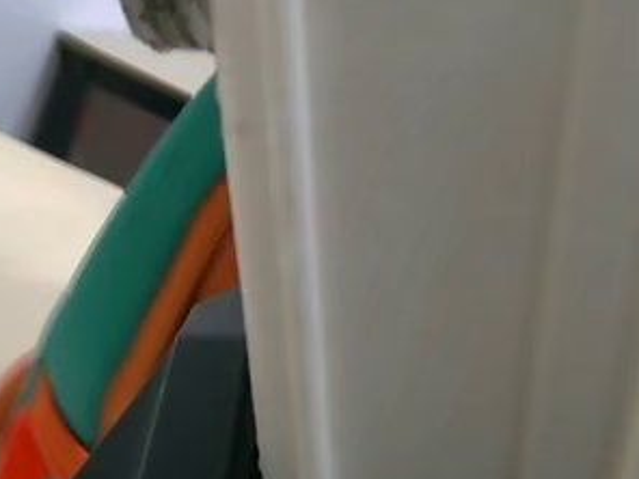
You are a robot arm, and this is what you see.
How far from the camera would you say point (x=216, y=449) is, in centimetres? 6.5
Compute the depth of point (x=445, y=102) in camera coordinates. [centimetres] 5.5
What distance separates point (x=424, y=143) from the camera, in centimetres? 5.5
